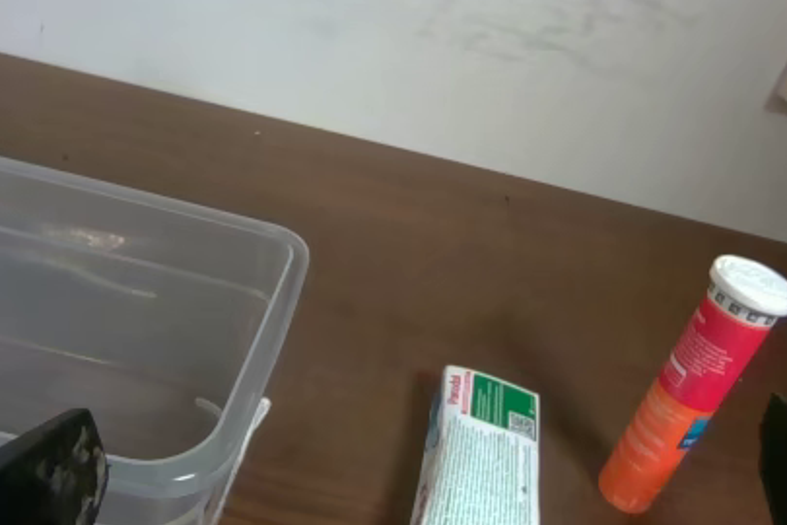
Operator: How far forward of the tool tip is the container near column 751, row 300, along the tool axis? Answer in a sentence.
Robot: Along the tool axis, the container near column 751, row 300 sits beyond the tool tip by 135 millimetres.
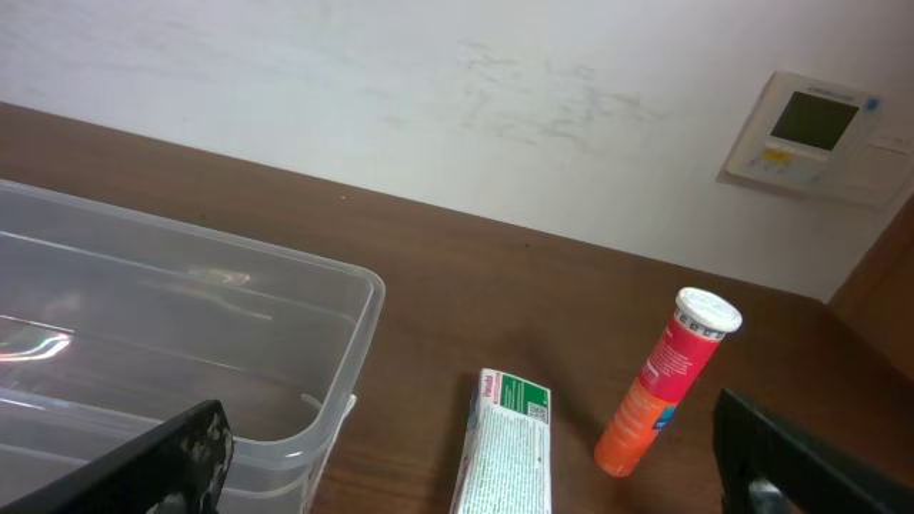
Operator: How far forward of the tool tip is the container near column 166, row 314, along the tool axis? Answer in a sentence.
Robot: Along the tool axis, the container near column 166, row 314 sits beyond the tool tip by 176 millimetres.
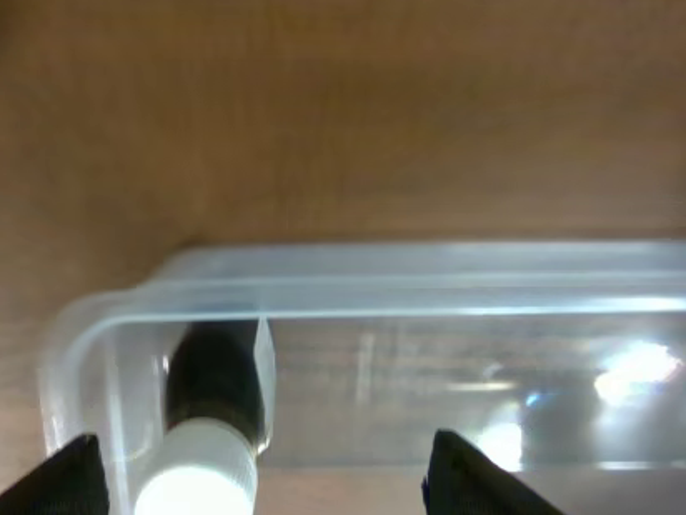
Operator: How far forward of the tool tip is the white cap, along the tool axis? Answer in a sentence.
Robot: Along the tool axis, the white cap sits beyond the tool tip by 24 millimetres.
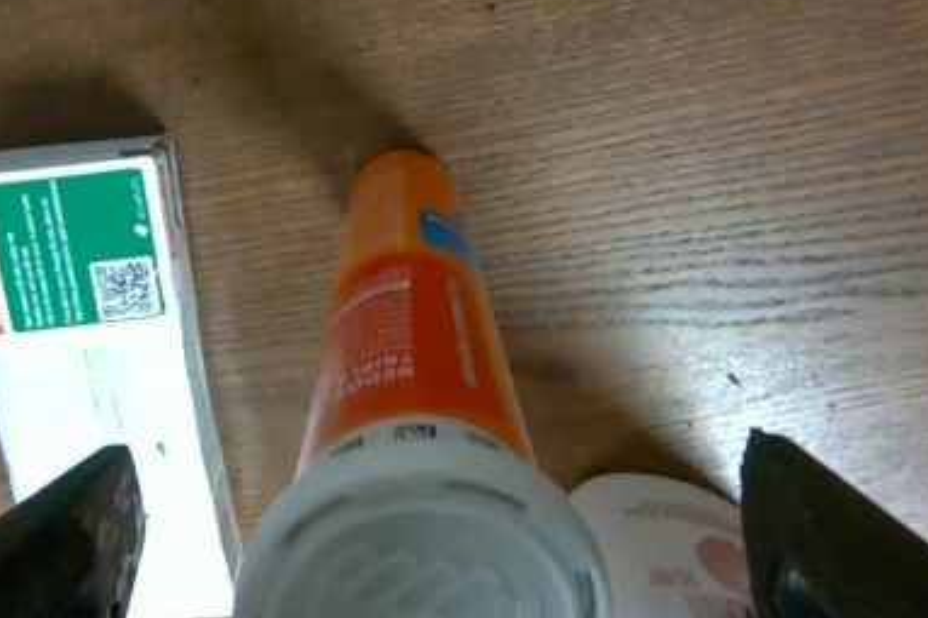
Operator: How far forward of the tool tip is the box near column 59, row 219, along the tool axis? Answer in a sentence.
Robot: Along the tool axis, the box sits beyond the tool tip by 80 millimetres.
